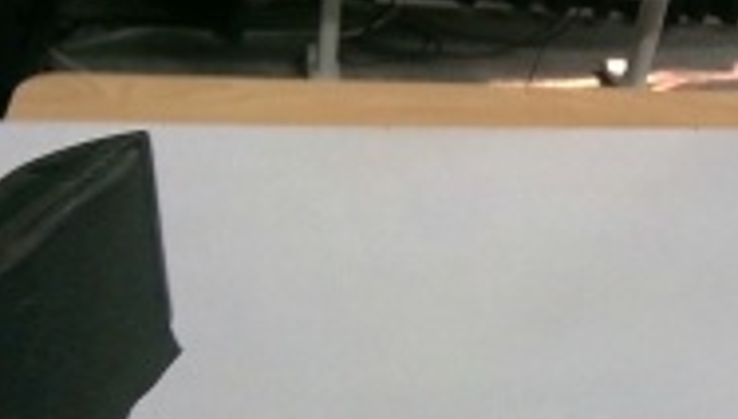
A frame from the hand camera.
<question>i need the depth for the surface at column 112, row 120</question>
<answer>I'd estimate 497 mm.</answer>
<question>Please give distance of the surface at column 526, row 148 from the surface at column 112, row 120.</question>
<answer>Straight line: 230 mm.</answer>
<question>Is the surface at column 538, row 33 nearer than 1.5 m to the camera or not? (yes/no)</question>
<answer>no</answer>
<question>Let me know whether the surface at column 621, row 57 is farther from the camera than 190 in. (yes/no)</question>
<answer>no</answer>
